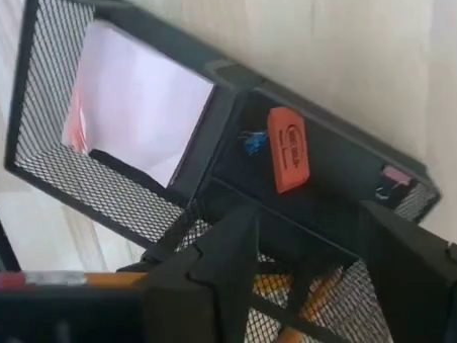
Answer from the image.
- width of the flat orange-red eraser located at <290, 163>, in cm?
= 2.0
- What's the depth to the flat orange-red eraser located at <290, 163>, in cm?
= 18.1
